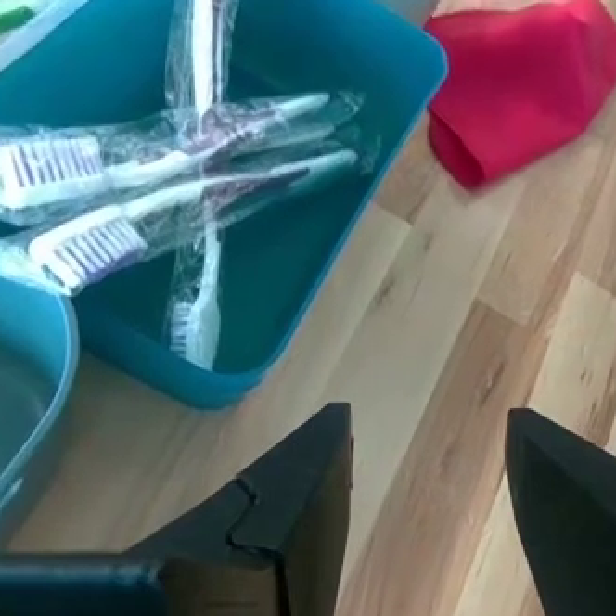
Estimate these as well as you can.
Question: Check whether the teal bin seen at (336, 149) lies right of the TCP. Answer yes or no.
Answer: no

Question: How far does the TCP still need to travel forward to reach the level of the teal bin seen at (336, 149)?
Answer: roughly 19.9cm

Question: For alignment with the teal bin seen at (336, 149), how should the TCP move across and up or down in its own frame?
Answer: left: 3.0cm / up: 4.3cm

